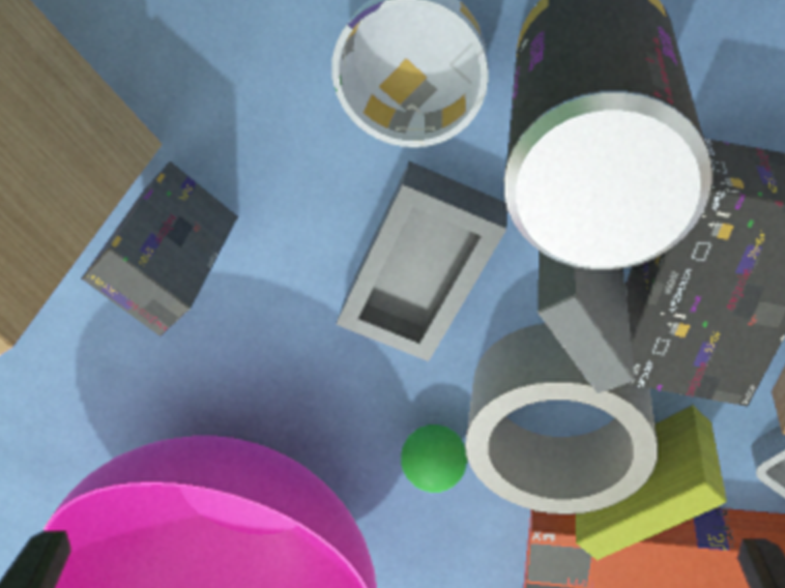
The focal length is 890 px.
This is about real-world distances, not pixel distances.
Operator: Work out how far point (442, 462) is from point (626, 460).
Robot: about 10.2 centimeters
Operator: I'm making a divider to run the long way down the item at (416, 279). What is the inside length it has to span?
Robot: about 7.6 centimeters
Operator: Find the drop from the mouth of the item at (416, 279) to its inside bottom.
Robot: about 1.5 centimeters
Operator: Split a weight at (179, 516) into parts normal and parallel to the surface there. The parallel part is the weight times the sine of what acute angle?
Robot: about 36 deg
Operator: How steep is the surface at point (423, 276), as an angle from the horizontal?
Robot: about 0 deg
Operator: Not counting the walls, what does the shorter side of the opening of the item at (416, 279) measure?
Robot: about 3.6 centimeters
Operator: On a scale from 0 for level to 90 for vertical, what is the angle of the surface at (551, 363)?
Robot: about 90 deg
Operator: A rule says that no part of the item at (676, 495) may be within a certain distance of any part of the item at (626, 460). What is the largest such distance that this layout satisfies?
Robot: about 0.4 centimeters
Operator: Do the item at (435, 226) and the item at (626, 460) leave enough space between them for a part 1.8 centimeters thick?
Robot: yes
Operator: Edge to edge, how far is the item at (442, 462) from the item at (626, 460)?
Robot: about 1.3 centimeters
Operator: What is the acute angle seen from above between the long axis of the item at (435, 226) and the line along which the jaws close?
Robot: about 68 deg
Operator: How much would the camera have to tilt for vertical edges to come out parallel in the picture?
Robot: about 52 deg
